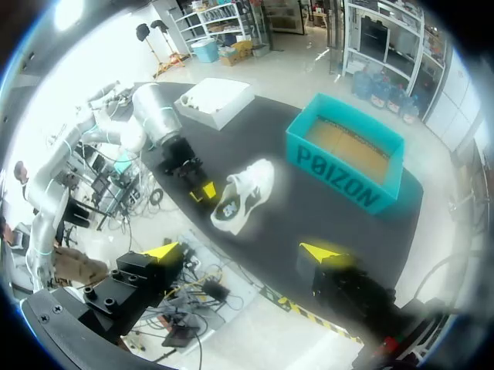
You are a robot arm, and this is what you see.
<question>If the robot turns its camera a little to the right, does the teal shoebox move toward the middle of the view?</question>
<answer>Yes</answer>
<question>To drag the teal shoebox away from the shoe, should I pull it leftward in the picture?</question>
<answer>No</answer>
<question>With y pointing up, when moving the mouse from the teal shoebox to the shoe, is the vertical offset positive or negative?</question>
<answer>Negative</answer>
